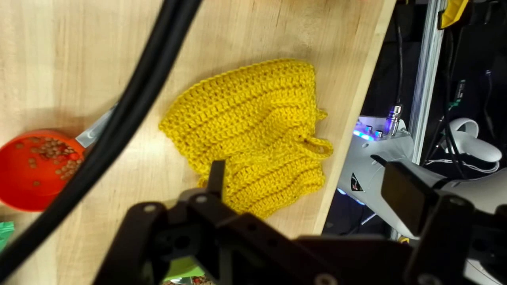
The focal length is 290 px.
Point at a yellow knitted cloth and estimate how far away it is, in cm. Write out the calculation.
Pixel: (254, 126)
Edge pixels: (194, 171), (316, 104)
Apparent size = sqrt((316 - 194)^2 + (171 - 104)^2) = 139 px
Real size: about 15.4 cm
Distance from the camera = focal length * real size / apparent size = 290 * 15.4 / 139 = 32.1 cm
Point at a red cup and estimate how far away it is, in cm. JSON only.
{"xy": [36, 170], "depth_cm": 28.9}
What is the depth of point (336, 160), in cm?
41.9
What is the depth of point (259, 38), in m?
0.32
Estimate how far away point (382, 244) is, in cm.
9.4
